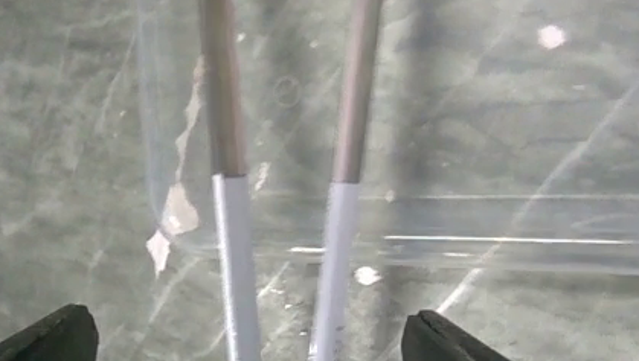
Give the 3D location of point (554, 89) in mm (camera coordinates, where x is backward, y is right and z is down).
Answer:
(-205, 70, -27)

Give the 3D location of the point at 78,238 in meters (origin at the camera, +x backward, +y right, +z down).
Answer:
(-0.280, -0.105, 0.025)

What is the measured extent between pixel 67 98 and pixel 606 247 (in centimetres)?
21.3

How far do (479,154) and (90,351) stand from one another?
0.132 m

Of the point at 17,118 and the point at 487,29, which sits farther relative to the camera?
the point at 17,118

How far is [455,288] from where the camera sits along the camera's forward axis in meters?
0.220

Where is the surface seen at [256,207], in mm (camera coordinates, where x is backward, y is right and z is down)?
(-246, -24, 10)

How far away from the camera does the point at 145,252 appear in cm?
26.7

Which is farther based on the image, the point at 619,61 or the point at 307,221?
the point at 307,221

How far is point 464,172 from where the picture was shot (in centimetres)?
21.7

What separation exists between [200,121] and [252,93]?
0.025 metres

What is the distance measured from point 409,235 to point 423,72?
53 millimetres

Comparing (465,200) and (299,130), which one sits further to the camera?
(299,130)

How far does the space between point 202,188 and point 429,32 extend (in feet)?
0.331

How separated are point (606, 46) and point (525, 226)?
0.057m

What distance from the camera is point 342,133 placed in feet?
0.748

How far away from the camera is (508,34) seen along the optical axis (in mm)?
210

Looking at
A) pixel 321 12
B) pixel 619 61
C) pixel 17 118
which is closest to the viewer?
pixel 619 61

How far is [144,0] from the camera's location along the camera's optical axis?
0.259 m

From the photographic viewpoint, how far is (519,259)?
0.212 meters

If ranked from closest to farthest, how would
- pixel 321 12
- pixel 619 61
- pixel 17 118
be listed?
pixel 619 61 < pixel 321 12 < pixel 17 118

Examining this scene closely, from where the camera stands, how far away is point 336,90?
0.231m

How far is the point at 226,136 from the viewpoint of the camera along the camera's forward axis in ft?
0.788
